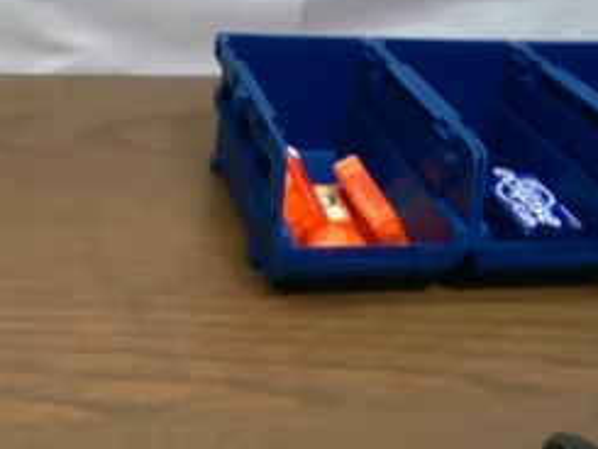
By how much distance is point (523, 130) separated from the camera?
0.526 m

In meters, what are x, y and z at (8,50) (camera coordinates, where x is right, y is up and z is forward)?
(-0.222, 0.134, 0.573)

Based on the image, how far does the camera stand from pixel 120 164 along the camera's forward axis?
496 millimetres

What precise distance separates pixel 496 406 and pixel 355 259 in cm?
9.0

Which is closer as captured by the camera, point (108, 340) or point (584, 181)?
point (108, 340)

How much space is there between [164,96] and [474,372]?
315 millimetres

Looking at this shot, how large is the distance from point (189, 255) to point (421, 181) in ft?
0.418

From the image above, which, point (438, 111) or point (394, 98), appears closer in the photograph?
point (438, 111)

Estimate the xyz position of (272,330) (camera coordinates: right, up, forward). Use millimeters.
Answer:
(-15, -51, 390)

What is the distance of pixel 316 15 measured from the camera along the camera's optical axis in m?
0.630

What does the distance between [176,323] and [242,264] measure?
64 millimetres

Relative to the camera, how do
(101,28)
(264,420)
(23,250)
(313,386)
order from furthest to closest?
(101,28)
(23,250)
(313,386)
(264,420)

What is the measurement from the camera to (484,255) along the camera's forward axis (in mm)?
420

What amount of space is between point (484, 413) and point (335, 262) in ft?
0.307

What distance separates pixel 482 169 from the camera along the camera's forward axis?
1.330 feet

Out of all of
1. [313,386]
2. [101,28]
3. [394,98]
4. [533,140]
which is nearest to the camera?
[313,386]

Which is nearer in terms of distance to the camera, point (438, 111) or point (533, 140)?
point (438, 111)

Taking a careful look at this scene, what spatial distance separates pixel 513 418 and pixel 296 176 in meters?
0.162

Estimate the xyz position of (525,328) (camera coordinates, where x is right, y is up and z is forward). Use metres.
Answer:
(0.109, -0.051, 0.427)

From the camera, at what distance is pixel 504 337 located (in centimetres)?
41.8

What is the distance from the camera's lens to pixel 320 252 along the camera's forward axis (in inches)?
15.60

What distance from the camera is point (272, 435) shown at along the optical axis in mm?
334

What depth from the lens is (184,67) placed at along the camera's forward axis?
62.4 cm
